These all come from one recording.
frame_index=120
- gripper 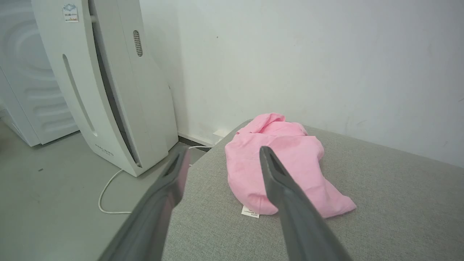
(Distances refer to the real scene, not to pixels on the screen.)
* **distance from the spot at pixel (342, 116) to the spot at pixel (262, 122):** 35.2 cm
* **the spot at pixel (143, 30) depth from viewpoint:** 63.8 cm
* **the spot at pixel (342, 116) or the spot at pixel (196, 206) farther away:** The spot at pixel (342, 116)
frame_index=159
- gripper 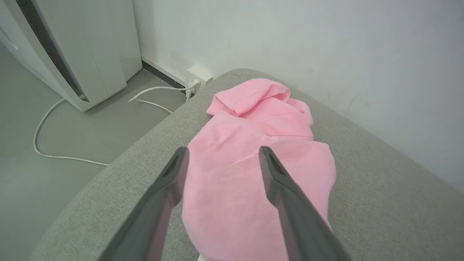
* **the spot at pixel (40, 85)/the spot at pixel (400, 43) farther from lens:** The spot at pixel (40, 85)
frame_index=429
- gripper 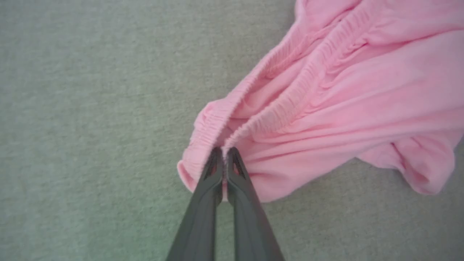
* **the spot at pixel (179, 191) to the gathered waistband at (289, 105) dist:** 8.3 cm
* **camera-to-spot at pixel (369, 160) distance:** 12.4 cm
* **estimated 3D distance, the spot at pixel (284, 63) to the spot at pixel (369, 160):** 9.1 cm
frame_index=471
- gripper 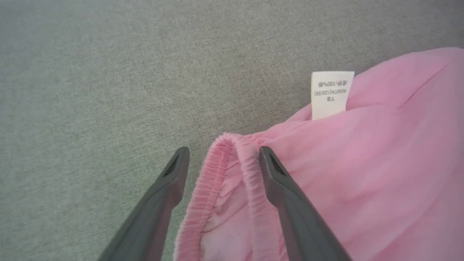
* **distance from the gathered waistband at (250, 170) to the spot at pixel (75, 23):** 19.8 cm
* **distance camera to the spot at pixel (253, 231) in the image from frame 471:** 9.5 cm
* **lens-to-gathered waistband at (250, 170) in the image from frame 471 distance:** 10.2 cm
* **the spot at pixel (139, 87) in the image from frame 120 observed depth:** 68.8 cm
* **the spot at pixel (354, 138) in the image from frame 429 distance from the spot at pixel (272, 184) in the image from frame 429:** 5.7 cm
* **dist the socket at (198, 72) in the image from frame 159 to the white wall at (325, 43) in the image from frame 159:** 44.6 cm
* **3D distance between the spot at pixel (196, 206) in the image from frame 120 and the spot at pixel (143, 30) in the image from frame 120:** 64.7 cm
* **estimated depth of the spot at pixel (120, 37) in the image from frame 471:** 14.7 cm
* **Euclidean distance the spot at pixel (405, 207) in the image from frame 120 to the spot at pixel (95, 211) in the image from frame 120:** 91.7 cm
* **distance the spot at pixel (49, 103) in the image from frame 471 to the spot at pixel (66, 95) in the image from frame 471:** 1.3 cm
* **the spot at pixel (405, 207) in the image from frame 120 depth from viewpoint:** 25.2 cm
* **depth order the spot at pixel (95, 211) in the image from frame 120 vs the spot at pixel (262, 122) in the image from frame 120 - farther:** The spot at pixel (95, 211) in the image from frame 120
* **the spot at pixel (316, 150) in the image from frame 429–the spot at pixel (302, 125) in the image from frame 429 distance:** 1.7 cm
